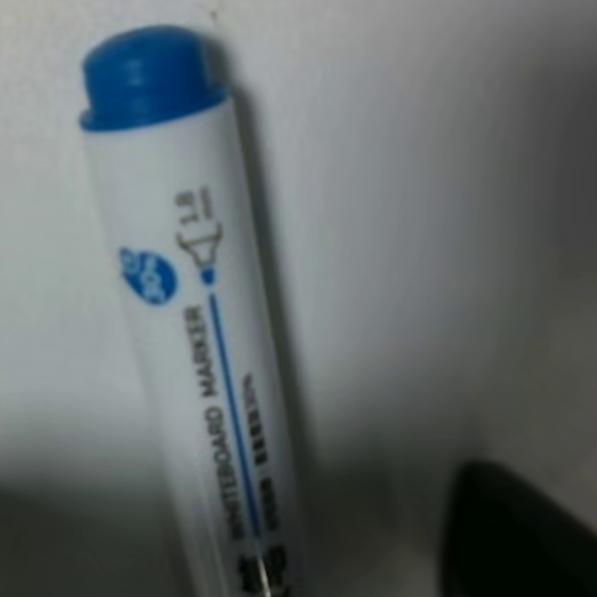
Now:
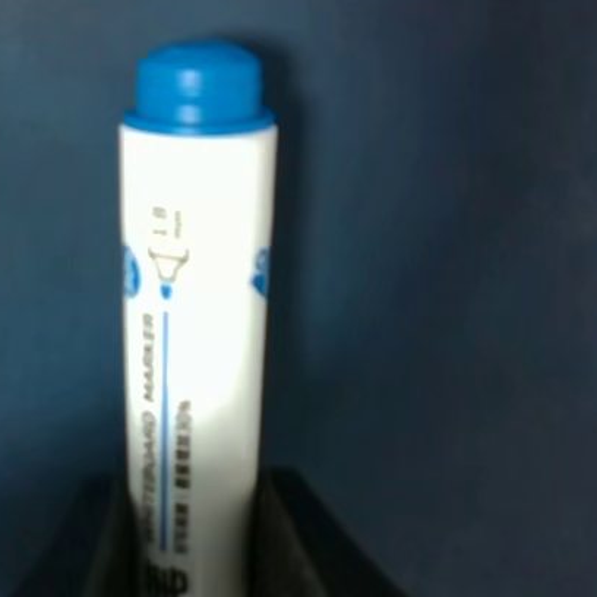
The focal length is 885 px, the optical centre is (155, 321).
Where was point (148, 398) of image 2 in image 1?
moved
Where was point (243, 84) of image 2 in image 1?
moved
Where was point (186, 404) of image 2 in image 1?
moved
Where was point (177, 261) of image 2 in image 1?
moved
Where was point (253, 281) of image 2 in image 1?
moved
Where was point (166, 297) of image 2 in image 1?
moved
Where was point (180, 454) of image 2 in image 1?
moved
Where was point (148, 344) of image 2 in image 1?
moved
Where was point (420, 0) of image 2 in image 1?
out of view
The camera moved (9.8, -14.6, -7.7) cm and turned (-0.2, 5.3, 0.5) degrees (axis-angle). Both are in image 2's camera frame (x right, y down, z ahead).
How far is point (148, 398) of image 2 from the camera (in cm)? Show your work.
Same point in image 1: it moved, so can't triangulate
Depth by eye ≈ 10.0 cm
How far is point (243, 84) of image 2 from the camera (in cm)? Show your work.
Same point in image 1: it moved, so can't triangulate
Depth by eye ≈ 9.0 cm
